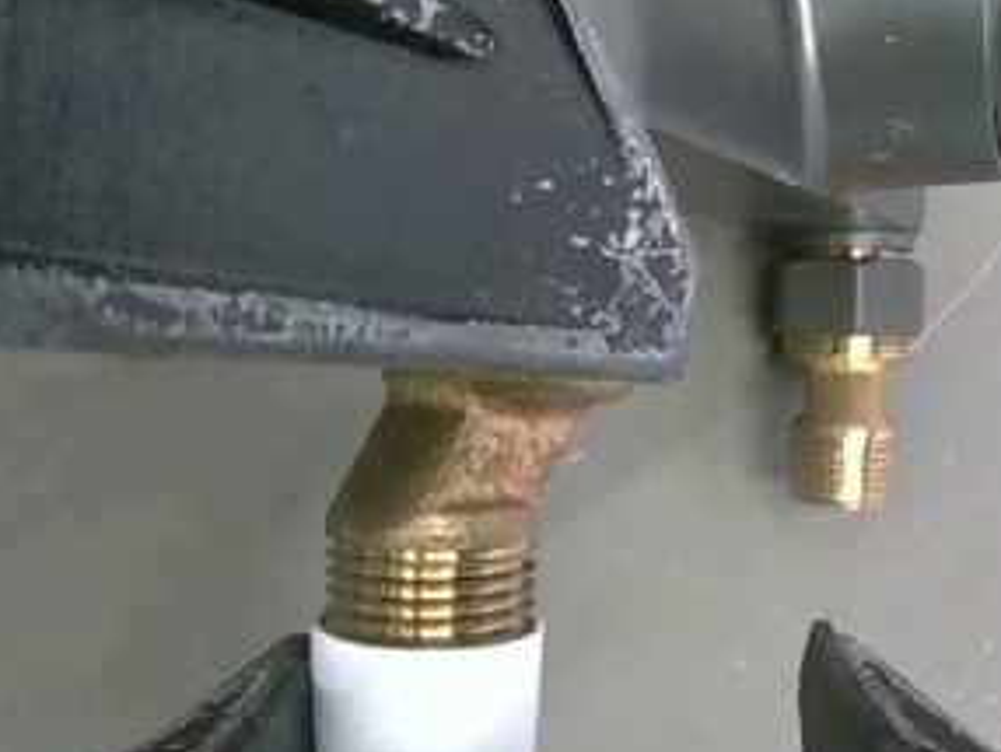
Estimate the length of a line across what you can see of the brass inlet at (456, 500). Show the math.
Real span ≈ 1.8 cm
Edges: (356, 463), (533, 530)
Span in the image = sqrt((533 - 356)^2 + (530 - 463)^2) = 189 px
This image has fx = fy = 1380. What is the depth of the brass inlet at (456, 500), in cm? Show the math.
Distance = focal length * real span / span in the image = 1380 * 1.8 / 189 = 13.1 cm
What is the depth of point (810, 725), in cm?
14.6
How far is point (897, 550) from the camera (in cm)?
29.2
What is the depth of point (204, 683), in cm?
21.5
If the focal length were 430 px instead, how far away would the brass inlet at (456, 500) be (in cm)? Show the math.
Distance = focal length * real span / span in the image = 430 * 1.8 / 189 = 4.1 cm
